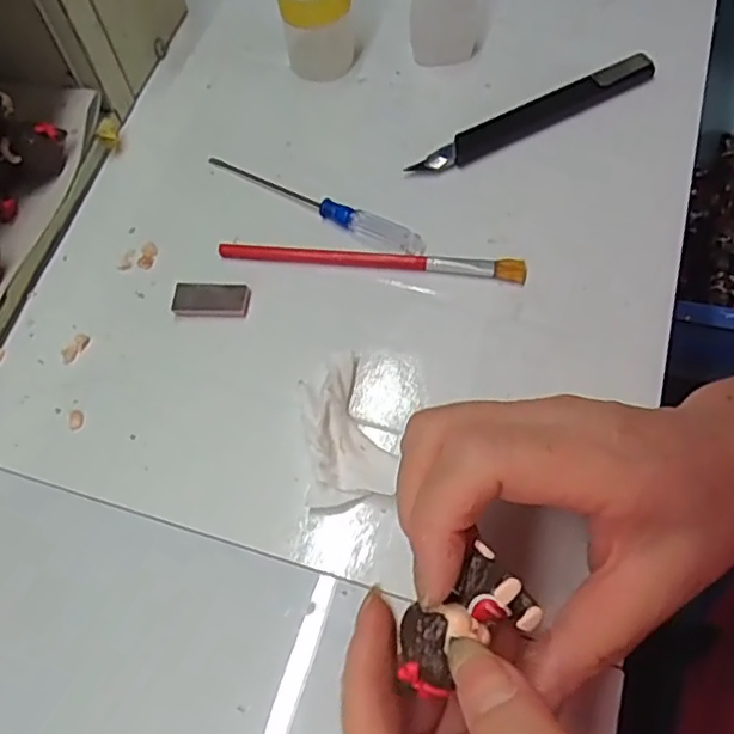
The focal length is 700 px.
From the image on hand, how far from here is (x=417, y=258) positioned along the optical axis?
0.32 meters

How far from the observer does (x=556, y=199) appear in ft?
1.12

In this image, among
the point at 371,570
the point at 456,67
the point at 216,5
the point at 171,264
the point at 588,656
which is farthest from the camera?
the point at 216,5

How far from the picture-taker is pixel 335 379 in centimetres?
28.8

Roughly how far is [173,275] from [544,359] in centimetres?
17.7

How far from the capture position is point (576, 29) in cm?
40.1

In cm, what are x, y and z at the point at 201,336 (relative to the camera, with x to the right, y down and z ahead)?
(-7.5, -1.4, 31.6)

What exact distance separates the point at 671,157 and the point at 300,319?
0.21 m

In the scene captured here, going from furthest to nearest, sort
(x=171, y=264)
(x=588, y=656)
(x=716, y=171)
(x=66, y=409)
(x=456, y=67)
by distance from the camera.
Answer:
(x=716, y=171)
(x=456, y=67)
(x=171, y=264)
(x=66, y=409)
(x=588, y=656)

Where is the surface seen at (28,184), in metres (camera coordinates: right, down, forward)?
(-0.168, -0.090, 0.346)

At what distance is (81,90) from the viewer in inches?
14.02

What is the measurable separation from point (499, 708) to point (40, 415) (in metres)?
0.23

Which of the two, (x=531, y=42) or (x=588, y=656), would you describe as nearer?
(x=588, y=656)

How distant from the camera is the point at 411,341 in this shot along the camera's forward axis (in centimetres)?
31.0

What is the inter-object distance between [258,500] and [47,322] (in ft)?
0.45

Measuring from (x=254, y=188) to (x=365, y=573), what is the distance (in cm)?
20.2

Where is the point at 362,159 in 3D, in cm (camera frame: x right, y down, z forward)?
(-0.2, -10.8, 36.5)

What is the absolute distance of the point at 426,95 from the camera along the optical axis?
0.39 meters

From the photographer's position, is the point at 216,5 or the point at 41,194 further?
the point at 216,5

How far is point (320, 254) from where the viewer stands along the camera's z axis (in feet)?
1.08

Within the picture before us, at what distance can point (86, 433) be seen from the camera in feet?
0.98

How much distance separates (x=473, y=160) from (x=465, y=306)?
0.280ft

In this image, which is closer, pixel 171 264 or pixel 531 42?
pixel 171 264
